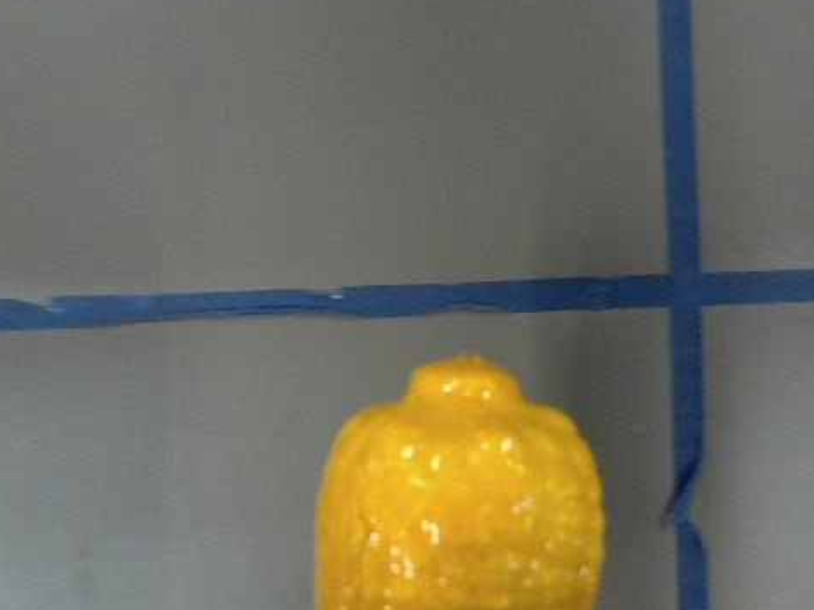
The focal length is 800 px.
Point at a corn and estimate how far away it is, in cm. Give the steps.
Pixel: (460, 515)
Edge pixels: (317, 583), (597, 583)
Apparent size = 597 - 317 = 280 px
Actual size ~ 4.6 cm
Distance = focal length * actual size / apparent size = 800 * 4.6 / 280 = 13.1 cm
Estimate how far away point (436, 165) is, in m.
0.238
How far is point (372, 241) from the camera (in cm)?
24.0
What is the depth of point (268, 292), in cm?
24.1
